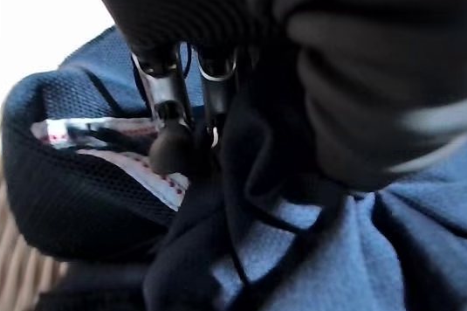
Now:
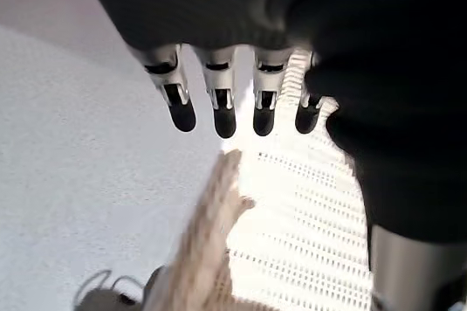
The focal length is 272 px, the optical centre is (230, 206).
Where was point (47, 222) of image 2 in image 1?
out of view
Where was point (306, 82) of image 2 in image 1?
on the gripper
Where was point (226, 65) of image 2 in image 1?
moved
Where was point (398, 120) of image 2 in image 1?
on the gripper
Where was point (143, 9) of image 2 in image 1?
on the gripper
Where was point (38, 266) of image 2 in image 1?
out of view
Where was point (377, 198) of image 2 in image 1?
on the gripper
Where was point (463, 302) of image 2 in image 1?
moved
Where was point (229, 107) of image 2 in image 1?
moved
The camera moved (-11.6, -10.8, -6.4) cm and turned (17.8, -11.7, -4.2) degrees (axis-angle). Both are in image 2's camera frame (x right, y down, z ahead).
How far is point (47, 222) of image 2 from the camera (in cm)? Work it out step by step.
In image 1: out of view, so can't triangulate
Depth ≈ 55.9 cm
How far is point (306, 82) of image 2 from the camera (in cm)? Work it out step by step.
In image 1: it moves with the camera, so can't triangulate
Depth ≈ 6.1 cm
